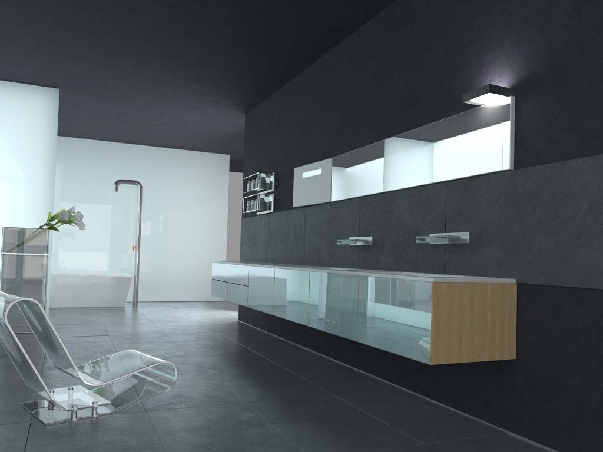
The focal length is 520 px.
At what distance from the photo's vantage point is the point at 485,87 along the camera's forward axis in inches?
148

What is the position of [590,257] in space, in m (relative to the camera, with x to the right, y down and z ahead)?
(1.74, 0.12, 3.15)

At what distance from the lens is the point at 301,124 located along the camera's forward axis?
726 centimetres

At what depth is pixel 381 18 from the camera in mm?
5464

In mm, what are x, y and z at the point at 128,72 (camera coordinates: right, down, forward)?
(-2502, -2386, 7559)

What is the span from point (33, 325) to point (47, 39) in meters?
4.18

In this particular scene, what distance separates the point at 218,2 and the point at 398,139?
7.71 ft

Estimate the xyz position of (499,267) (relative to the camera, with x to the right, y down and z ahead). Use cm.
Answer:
(144, 22, 380)

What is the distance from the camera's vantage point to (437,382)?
4.40 m

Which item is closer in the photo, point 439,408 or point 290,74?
point 439,408

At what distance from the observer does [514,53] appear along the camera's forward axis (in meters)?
3.78

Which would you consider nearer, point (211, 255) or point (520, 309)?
point (520, 309)

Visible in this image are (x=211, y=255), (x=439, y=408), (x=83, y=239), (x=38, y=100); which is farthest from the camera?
(x=211, y=255)

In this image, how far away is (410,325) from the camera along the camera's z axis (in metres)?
3.55

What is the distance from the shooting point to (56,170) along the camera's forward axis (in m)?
11.8

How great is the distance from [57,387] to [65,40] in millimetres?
4301

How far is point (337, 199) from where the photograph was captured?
6.10 metres

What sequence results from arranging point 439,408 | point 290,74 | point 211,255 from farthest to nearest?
point 211,255 > point 290,74 > point 439,408

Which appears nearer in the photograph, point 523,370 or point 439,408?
point 523,370

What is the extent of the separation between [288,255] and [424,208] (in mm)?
3102

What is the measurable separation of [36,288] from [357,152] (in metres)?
5.02

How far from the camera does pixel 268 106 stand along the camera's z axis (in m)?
8.53

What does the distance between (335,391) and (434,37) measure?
327 centimetres
